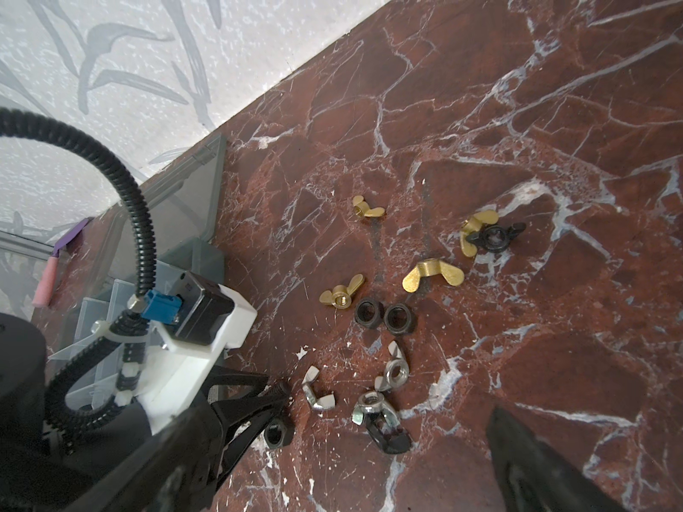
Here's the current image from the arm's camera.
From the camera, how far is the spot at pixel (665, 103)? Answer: approximately 20.7cm
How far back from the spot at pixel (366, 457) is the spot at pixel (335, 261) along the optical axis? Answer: approximately 7.4cm
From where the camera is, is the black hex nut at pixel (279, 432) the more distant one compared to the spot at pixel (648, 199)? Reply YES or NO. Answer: YES
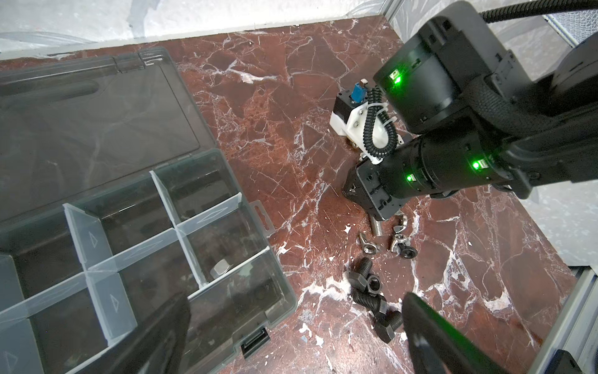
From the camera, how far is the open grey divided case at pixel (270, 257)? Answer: approximately 23.6cm
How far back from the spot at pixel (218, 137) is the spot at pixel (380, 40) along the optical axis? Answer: approximately 20.0cm
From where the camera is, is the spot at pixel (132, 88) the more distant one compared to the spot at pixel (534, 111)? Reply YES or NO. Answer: YES
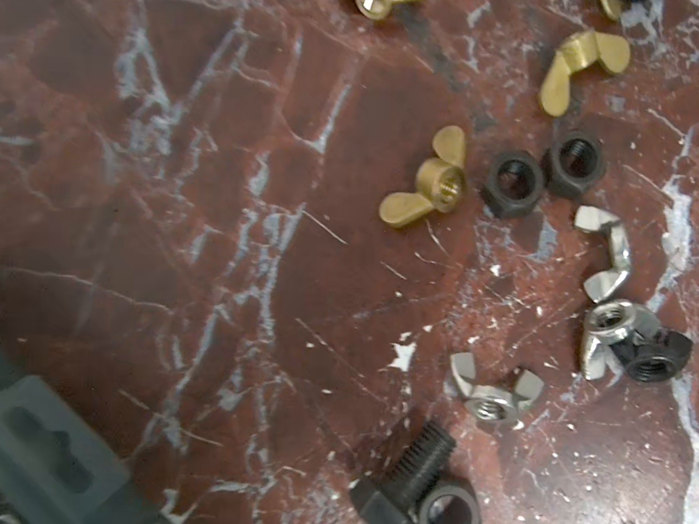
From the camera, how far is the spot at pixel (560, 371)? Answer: approximately 17.1cm
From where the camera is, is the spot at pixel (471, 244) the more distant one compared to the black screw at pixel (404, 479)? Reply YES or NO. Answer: YES
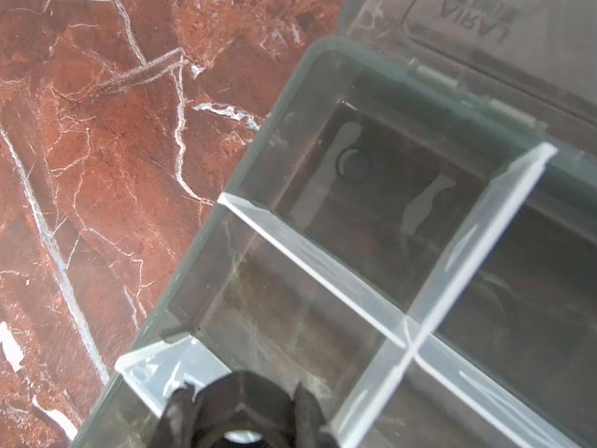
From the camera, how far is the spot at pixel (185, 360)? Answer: approximately 16.1cm
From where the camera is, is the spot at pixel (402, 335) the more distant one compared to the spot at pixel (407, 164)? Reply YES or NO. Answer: NO
